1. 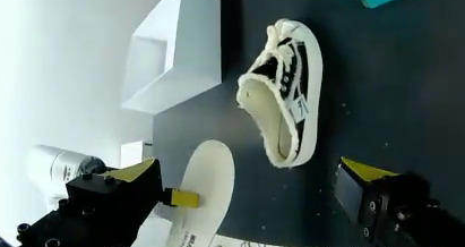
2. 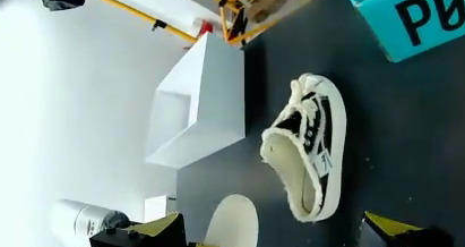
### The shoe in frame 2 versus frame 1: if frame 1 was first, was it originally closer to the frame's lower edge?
no

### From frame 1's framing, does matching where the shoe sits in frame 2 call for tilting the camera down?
no

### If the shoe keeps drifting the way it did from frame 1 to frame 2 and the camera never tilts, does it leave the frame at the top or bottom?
bottom

